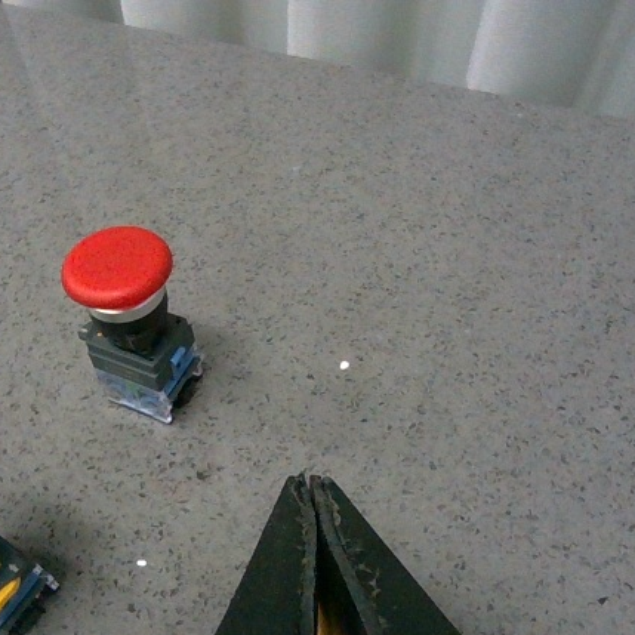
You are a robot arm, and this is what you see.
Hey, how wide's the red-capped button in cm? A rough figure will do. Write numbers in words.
four centimetres
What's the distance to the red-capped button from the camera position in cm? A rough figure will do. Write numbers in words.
twenty-one centimetres
